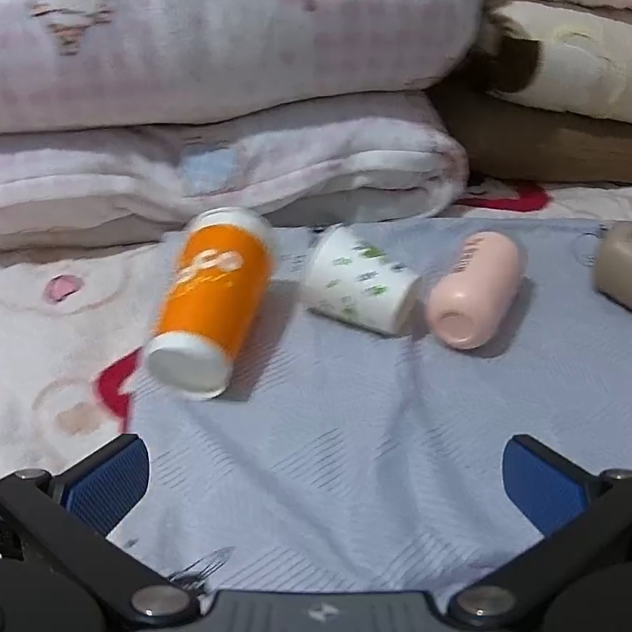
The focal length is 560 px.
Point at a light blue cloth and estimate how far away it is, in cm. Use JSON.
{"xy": [348, 460], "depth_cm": 35.0}
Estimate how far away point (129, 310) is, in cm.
47.5
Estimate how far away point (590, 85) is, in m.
0.61
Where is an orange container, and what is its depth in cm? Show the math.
Pixel: (228, 258)
Opposite edges: (172, 286), (254, 315)
Size in the image = sqrt((254 - 172)**2 + (315 - 286)**2) = 87 px
Real size ~ 6.4 cm
Depth = focal length * real size / size in the image = 560 * 6.4 / 87 = 41.2 cm
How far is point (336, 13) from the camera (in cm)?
43.8
